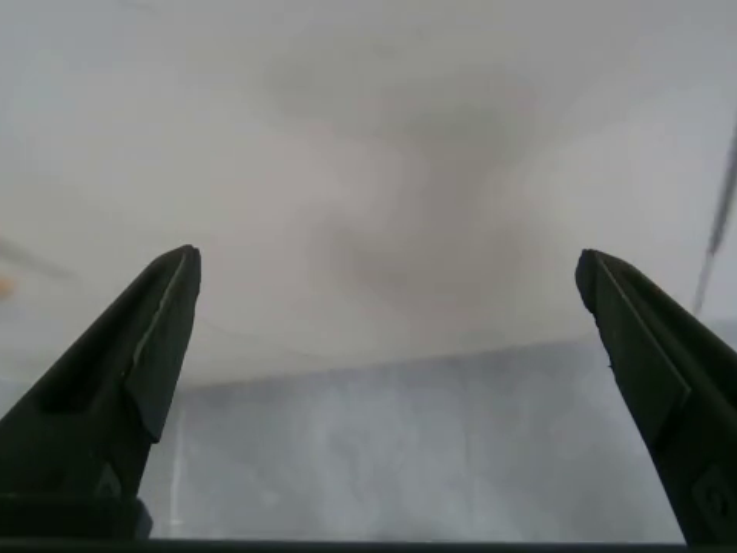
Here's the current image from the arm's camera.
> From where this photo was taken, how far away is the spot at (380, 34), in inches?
Around 5.3 in
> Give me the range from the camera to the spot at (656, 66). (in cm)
Around 15.3 cm
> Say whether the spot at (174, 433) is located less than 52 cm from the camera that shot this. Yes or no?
No
